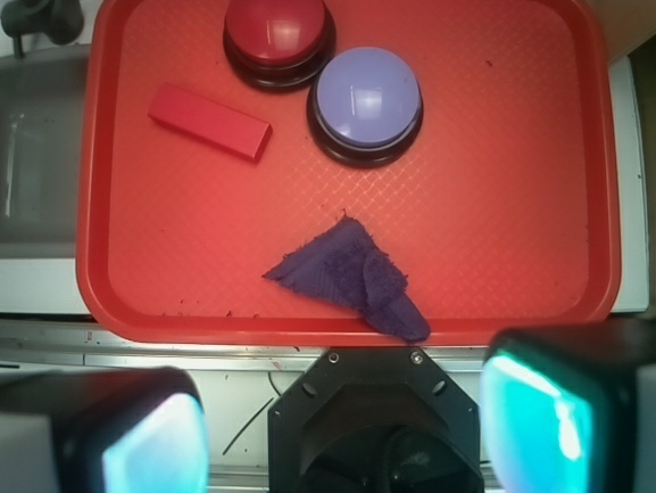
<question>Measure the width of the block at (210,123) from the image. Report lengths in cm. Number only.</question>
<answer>3.0</answer>
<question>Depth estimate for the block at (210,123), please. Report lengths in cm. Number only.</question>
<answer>26.6</answer>
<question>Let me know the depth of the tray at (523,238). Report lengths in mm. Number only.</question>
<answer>284</answer>
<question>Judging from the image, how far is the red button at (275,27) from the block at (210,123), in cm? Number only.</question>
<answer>8.1</answer>
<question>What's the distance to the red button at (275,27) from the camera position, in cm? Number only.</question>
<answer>25.4</answer>
